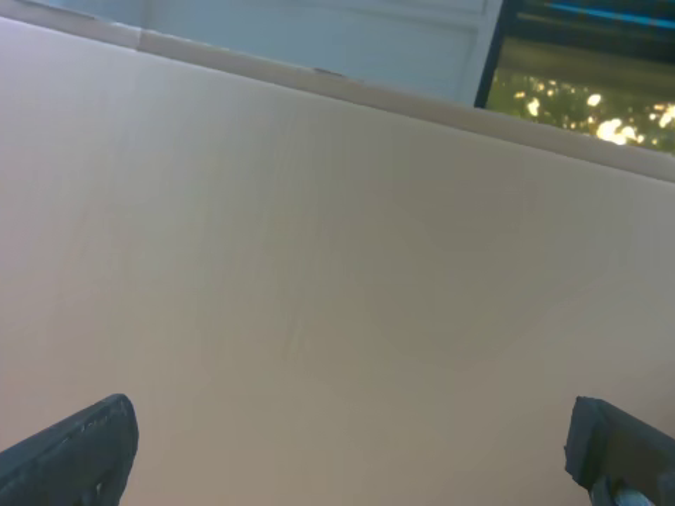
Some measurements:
What's the length of the vector from point 33,27 to point 494,446?
Options: 141.0 centimetres | 211.2 centimetres | 62.9 centimetres | 94.2 centimetres
94.2 centimetres
What's the length of the vector from point 544,89 to point 391,439?
Options: 1682.2 centimetres | 199.3 centimetres | 405.8 centimetres | 826.2 centimetres
199.3 centimetres
What's the length of the vector from point 65,85 to point 153,304?
Options: 72.8 centimetres | 37.3 centimetres | 9.8 centimetres | 19.1 centimetres
37.3 centimetres
